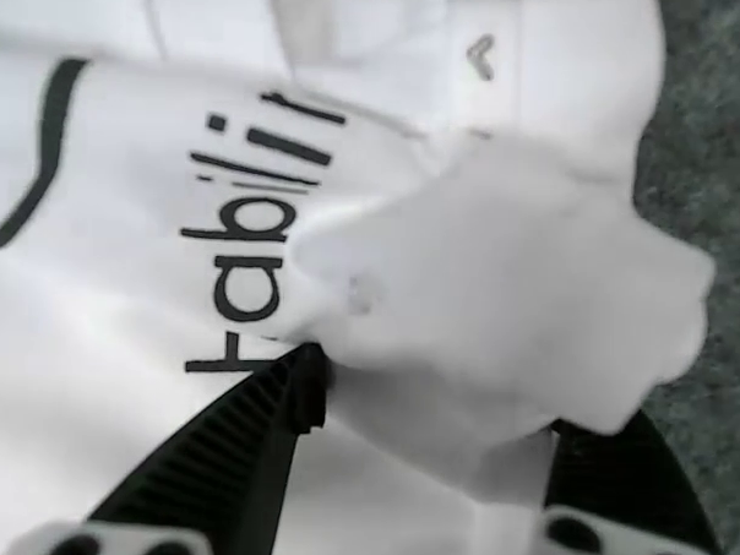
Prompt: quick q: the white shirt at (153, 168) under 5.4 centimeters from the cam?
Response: No

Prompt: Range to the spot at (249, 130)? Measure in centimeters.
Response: 10

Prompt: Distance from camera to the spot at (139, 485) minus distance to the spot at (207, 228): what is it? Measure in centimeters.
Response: -3

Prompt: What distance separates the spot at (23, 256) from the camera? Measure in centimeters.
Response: 12

